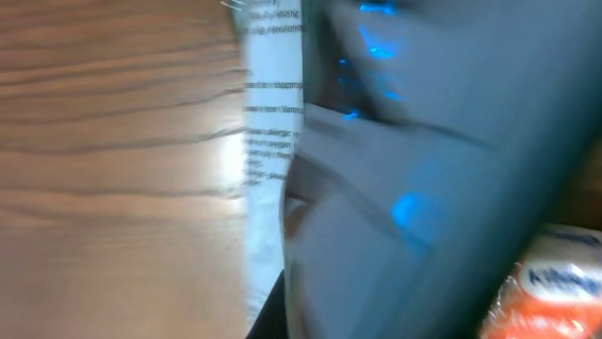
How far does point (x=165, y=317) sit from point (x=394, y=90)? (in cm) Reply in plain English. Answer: Straight line: 22.0 centimeters.
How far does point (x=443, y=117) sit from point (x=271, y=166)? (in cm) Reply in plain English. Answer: Straight line: 7.9 centimeters.
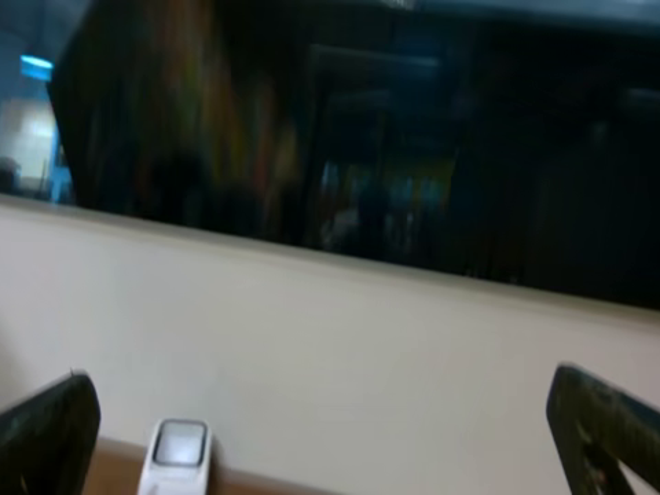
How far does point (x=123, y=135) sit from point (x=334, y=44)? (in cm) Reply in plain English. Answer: Straight line: 36.7 centimeters.
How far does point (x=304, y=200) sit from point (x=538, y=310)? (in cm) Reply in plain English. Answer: Straight line: 38.9 centimeters.
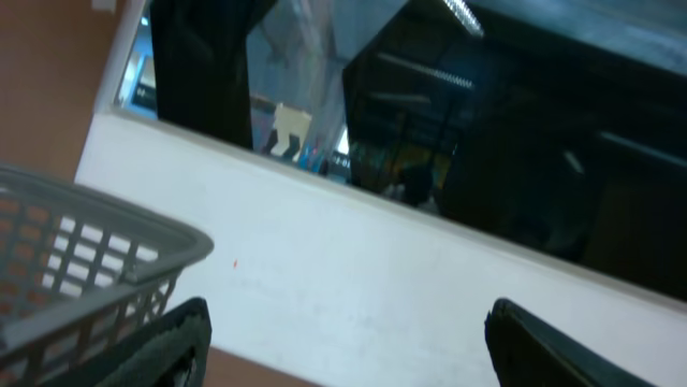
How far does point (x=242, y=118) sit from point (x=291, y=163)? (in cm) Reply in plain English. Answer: Straight line: 12.7 centimeters.
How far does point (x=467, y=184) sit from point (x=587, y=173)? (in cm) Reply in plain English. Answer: Straight line: 23.0 centimeters.
